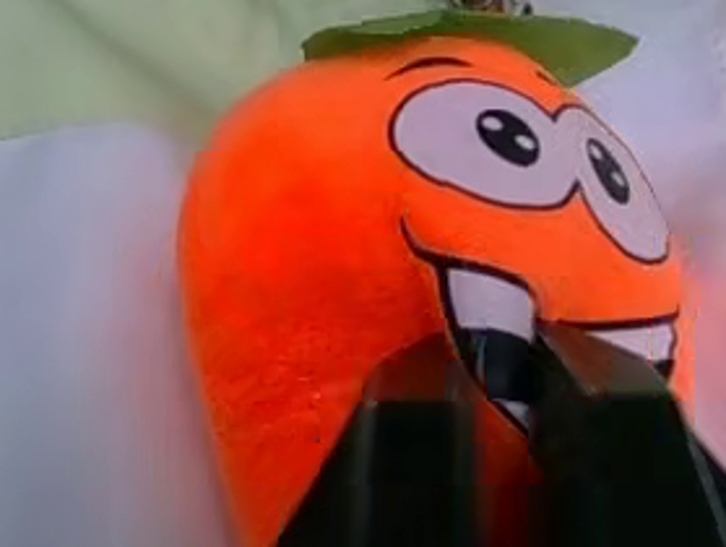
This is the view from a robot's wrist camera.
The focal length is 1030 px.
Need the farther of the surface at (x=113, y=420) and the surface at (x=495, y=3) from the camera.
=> surface at (x=495, y=3)
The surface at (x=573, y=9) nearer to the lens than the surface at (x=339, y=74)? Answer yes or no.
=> no
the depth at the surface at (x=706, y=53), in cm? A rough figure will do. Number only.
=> 15
